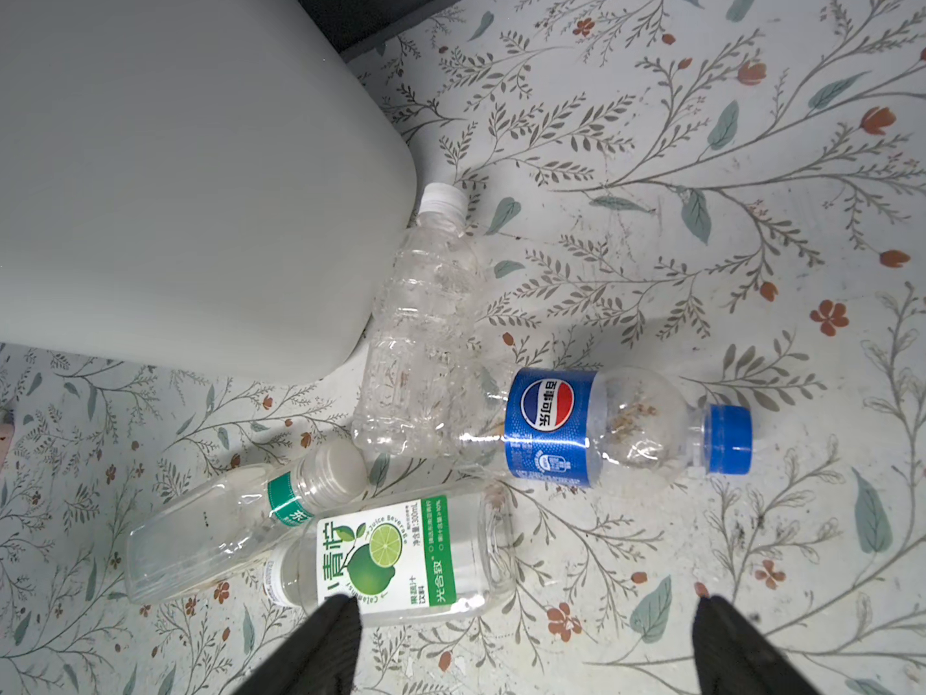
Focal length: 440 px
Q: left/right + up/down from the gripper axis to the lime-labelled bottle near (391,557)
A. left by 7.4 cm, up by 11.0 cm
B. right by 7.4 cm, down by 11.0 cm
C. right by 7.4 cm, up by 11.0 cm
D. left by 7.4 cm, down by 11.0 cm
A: D.
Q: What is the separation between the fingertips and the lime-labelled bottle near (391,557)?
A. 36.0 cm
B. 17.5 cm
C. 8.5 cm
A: B.
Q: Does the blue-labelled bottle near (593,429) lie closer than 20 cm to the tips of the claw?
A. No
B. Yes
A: B.
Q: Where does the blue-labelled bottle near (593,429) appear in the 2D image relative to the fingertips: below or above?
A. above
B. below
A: A.
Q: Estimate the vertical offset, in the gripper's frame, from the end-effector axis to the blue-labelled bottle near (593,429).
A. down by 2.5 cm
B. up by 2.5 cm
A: A.
